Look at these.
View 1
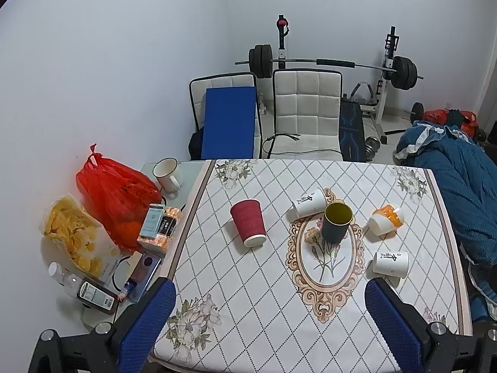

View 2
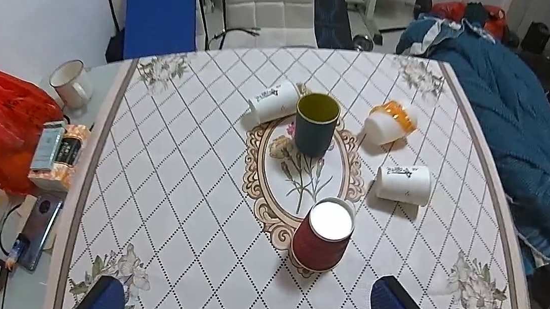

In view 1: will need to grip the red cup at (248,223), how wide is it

The physical width of the red cup at (248,223) comes out to 7.5 cm.

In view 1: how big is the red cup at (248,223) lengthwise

The true length of the red cup at (248,223), not its pixel size, is 13.3 cm.

